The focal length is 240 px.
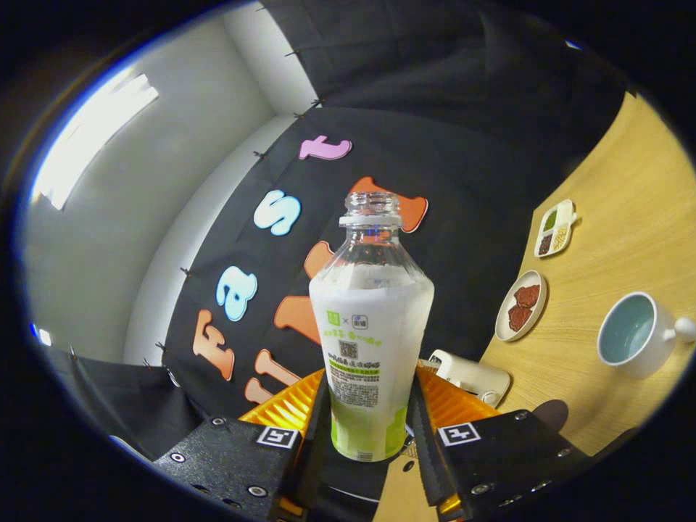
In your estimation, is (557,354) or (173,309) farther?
(173,309)

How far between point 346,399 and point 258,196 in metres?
1.161

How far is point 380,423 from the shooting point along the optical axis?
0.103 m

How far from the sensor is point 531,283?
47.4cm

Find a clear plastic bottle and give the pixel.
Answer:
(370,327)

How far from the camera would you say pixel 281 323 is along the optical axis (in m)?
0.758

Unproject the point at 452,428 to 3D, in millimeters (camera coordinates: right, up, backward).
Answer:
(37, -71, -60)

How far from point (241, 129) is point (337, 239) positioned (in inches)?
77.07

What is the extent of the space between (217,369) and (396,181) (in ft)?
3.790

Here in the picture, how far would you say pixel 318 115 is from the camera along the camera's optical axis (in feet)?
4.216

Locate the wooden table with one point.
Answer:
(632, 189)

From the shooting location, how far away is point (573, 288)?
0.291 meters

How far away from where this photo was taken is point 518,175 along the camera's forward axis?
0.730m

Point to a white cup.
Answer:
(636,333)

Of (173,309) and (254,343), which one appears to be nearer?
(254,343)

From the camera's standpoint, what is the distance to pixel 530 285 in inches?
18.67

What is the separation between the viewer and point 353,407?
0.341ft

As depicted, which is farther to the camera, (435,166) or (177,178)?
(177,178)

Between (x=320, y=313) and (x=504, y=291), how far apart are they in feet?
2.330

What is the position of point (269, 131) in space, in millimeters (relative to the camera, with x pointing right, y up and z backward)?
(-693, 1258, -1656)
